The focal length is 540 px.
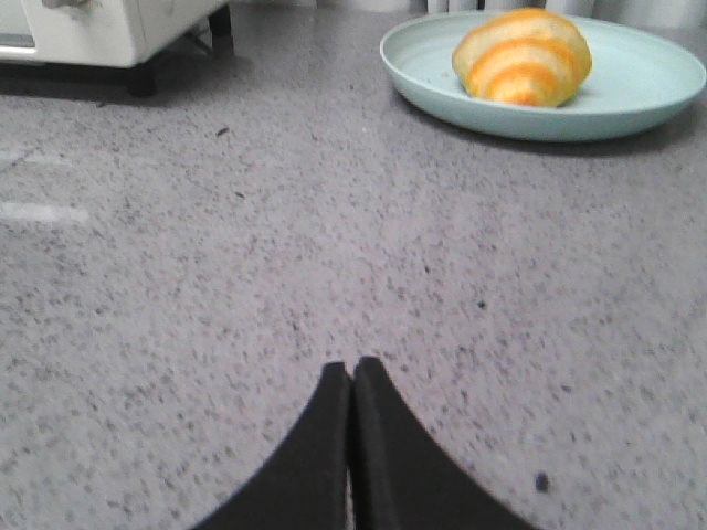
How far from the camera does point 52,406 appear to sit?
0.542 feet

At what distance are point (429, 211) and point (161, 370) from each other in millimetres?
140

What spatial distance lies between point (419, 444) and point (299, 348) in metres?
0.110

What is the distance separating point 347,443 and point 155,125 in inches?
11.50

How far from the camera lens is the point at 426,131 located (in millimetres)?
331

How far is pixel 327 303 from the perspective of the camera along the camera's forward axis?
0.205 metres

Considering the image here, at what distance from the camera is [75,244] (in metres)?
0.231

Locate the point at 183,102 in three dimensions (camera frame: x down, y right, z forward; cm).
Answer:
(-10.0, -11.5, 35.9)

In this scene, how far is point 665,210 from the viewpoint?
0.263 metres

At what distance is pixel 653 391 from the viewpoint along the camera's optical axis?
17.5 centimetres

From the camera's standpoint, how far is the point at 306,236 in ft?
0.786

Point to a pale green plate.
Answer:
[619, 105]

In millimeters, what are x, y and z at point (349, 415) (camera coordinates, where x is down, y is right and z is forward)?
(27, -1, 90)

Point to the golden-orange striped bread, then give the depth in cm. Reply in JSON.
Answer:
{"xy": [521, 56], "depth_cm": 31.7}

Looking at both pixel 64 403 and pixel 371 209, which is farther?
pixel 371 209

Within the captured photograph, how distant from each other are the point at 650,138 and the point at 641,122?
41 millimetres

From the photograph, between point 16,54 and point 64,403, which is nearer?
point 64,403

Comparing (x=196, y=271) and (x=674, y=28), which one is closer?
(x=196, y=271)

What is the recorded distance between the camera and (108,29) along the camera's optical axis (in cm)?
31.3
